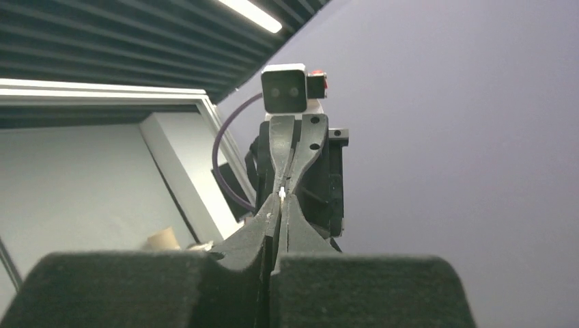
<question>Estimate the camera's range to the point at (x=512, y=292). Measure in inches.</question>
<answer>about 25.9 inches</answer>
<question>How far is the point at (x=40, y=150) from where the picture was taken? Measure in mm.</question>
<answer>about 2512 millimetres</answer>
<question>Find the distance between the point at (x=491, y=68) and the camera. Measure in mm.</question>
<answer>about 609 millimetres</answer>
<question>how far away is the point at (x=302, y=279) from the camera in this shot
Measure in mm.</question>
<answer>about 31 millimetres</answer>
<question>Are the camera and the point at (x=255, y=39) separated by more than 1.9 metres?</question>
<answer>yes</answer>
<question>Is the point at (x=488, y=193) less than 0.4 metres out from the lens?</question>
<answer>no</answer>
